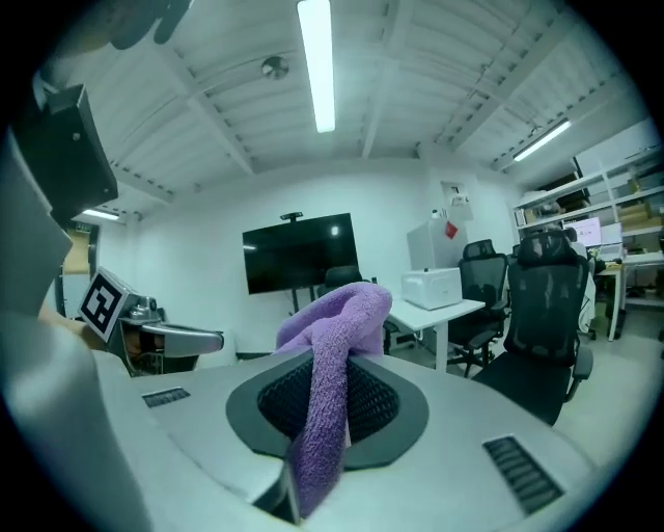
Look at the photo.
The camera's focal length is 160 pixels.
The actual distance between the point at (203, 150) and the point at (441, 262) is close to 4.28 meters.
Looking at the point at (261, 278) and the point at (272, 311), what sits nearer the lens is the point at (261, 278).
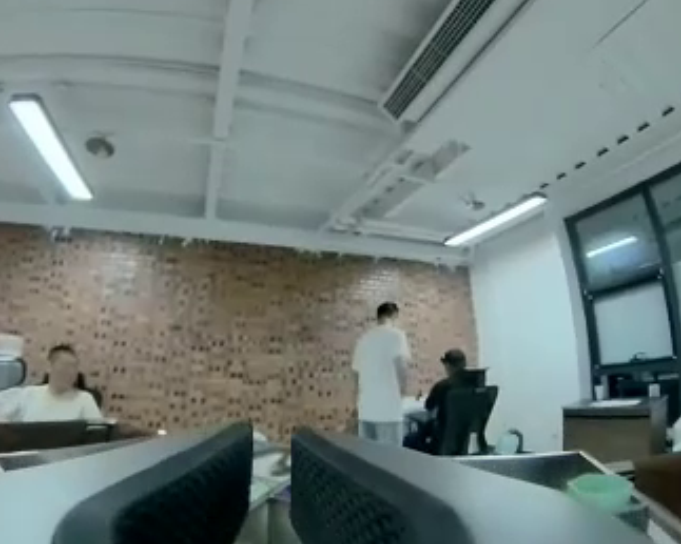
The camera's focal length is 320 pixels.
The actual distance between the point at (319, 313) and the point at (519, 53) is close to 3.30 meters.
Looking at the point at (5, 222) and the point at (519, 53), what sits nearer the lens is the point at (519, 53).
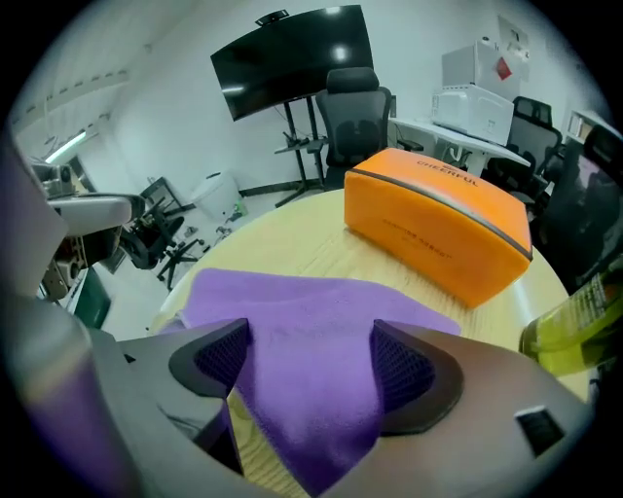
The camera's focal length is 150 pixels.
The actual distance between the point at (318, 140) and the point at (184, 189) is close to 2.98 meters.
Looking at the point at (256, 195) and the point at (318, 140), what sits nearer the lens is the point at (318, 140).
